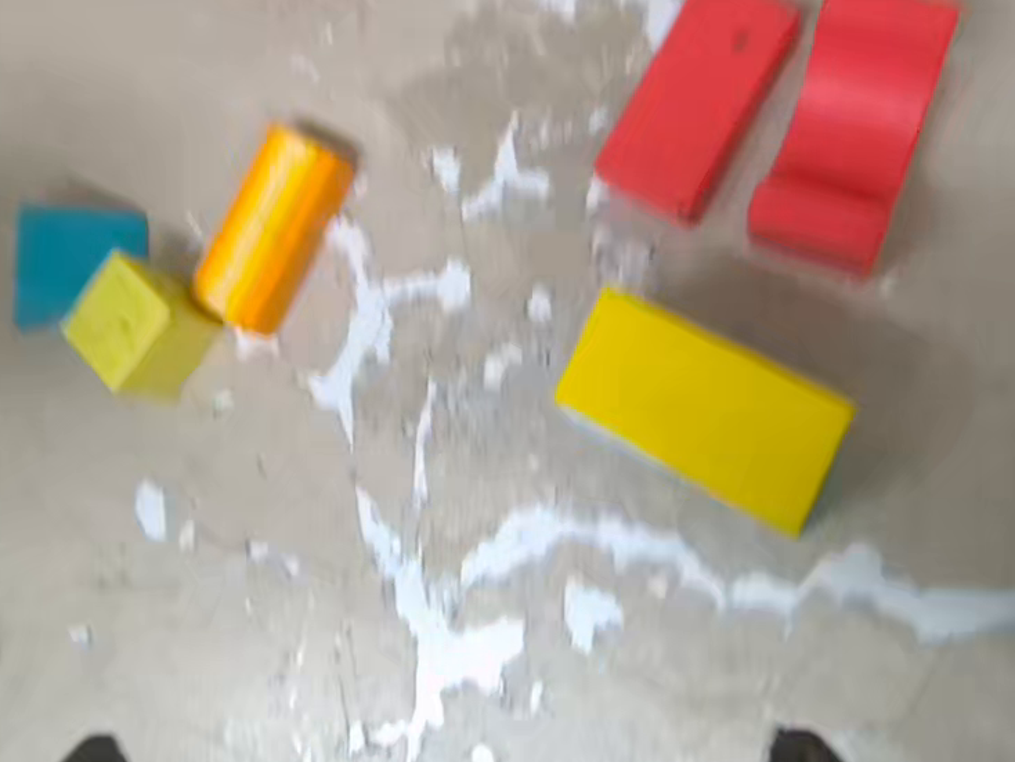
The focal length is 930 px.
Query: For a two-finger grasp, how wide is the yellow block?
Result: 2.9 cm
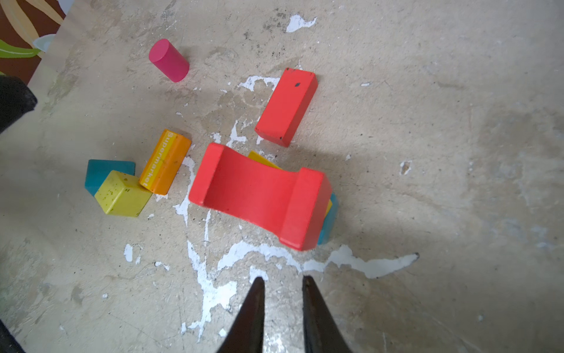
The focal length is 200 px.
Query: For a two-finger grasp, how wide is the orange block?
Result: 2.9 cm
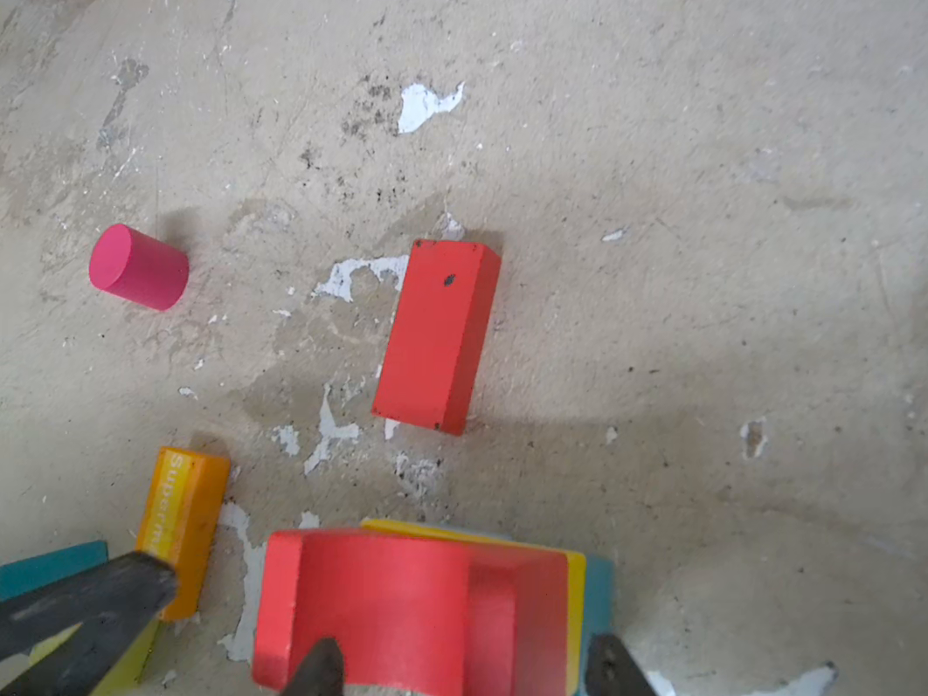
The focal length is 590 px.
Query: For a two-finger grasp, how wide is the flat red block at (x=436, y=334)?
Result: 3.1 cm
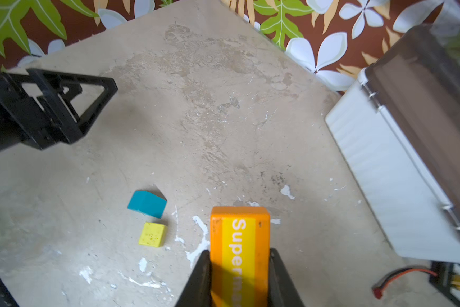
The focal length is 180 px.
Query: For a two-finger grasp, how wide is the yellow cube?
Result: 3.3 cm
